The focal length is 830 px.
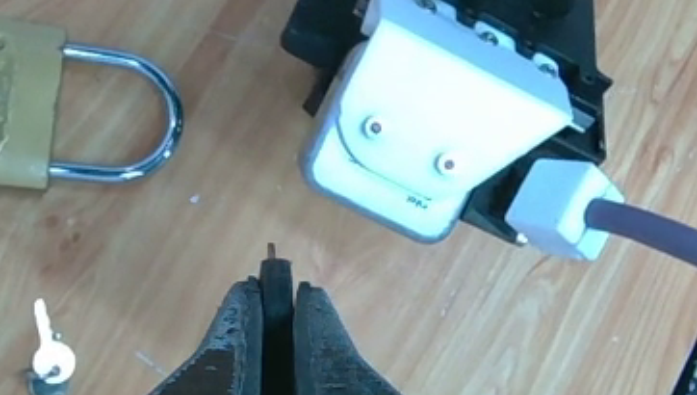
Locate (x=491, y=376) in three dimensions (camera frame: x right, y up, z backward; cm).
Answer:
(6.3, -8.0, -37.5)

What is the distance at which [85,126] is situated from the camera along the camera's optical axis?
0.337m

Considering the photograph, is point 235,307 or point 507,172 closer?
point 235,307

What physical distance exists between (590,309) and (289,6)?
0.643 feet

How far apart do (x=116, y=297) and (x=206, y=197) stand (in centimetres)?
5.6

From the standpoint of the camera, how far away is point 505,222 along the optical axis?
0.774 feet

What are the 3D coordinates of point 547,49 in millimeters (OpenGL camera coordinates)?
(58, 44, -250)

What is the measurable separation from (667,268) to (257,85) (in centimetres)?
21.6

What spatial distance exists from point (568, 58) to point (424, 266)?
0.470 feet

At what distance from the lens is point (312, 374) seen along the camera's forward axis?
0.101 metres

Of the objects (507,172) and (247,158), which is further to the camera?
(247,158)

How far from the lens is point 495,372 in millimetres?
376

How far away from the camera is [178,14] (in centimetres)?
35.6

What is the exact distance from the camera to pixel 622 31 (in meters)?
0.424

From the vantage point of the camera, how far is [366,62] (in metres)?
0.201

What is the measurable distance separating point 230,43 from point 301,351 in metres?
0.270

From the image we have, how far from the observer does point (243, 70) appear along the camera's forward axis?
361mm

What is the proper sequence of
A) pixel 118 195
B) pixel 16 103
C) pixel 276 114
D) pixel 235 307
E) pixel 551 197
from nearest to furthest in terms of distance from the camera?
pixel 235 307 → pixel 551 197 → pixel 16 103 → pixel 118 195 → pixel 276 114

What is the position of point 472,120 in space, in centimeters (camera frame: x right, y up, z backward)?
(3.0, 1.9, -20.5)

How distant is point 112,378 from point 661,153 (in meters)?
0.281

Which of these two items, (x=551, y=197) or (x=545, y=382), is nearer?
(x=551, y=197)

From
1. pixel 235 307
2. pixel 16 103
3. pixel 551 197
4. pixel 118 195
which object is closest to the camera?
pixel 235 307

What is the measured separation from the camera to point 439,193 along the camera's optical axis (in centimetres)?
20.9
